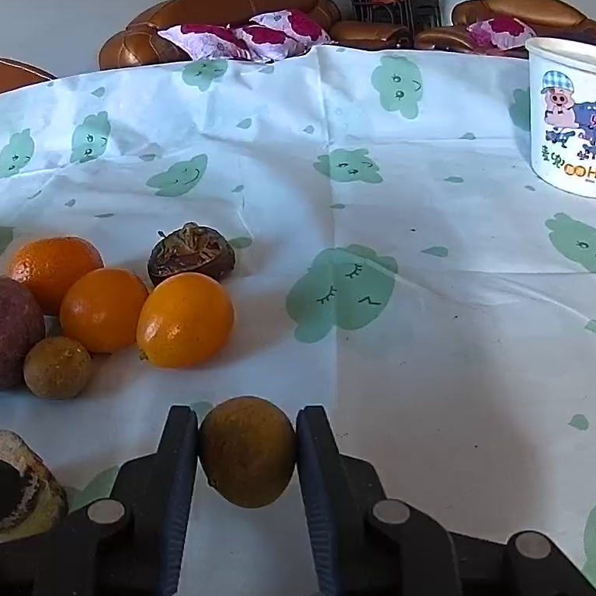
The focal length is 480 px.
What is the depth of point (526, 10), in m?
2.696
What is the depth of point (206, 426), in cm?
11.6
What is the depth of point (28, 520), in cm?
12.1
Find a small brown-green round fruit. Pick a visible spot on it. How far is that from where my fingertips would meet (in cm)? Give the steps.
Where the fingertips would meet: at (246, 429), depth ≈ 12.9 cm
Small brown-green round fruit: at (247, 444), depth ≈ 10.9 cm
Ahead = object depth - fingertip depth = 10.9 - 12.9 = -2.0 cm
Right of the fingertips ≈ 0.0 cm
Down from the fingertips ≈ -0.2 cm
Total distance = sqrt(ahead^2 + right^2 + down^2) = sqrt((-2.0)^2 + 0.0^2 + (-0.2)^2) = 2.0 cm
